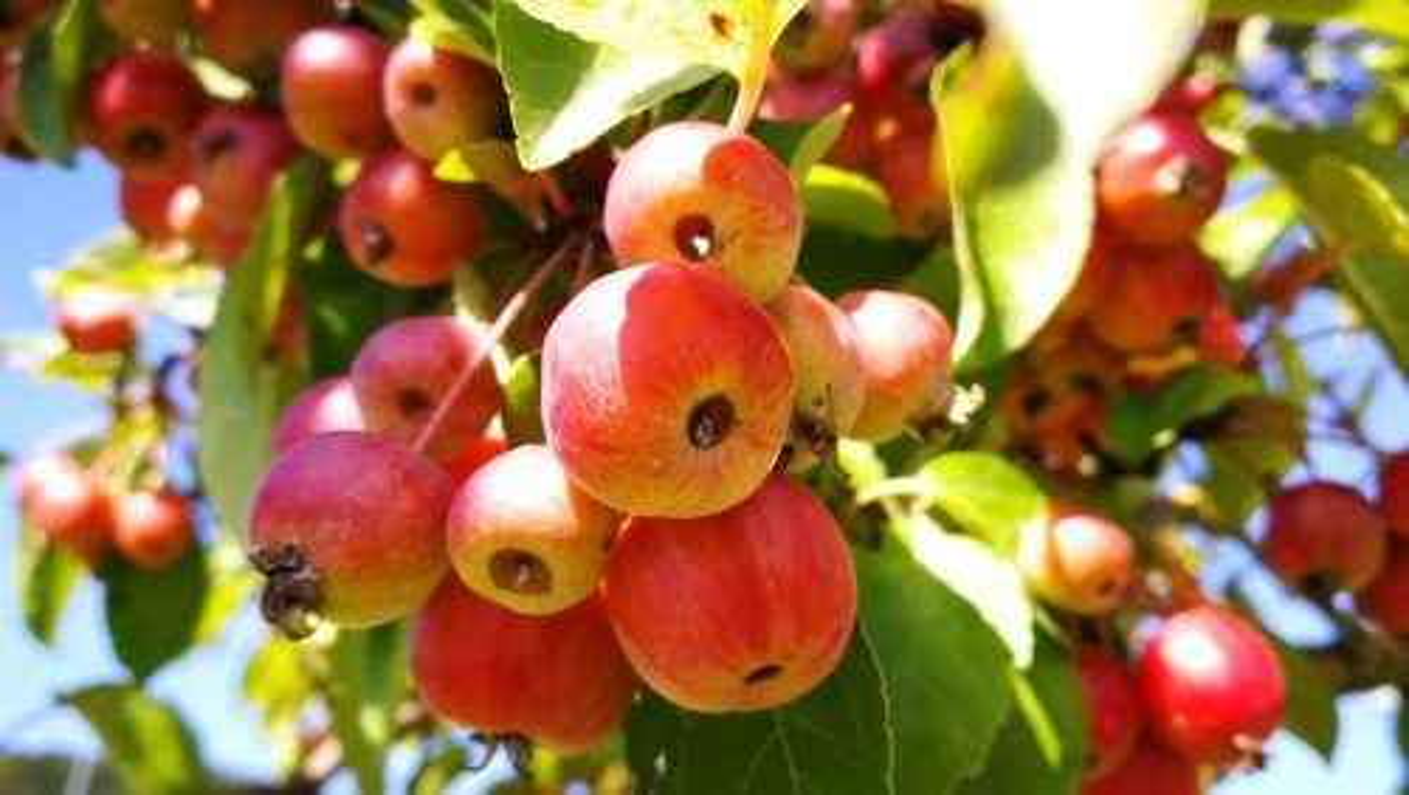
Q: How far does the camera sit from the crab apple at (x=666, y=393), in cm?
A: about 23.2 cm
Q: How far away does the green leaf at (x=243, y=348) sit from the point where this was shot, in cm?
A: about 34.8 cm
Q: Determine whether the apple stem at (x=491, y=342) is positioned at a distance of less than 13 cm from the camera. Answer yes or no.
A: no
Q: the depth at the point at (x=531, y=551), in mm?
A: about 245 mm
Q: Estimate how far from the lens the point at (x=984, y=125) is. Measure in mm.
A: about 179 mm
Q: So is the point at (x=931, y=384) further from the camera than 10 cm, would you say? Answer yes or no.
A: yes
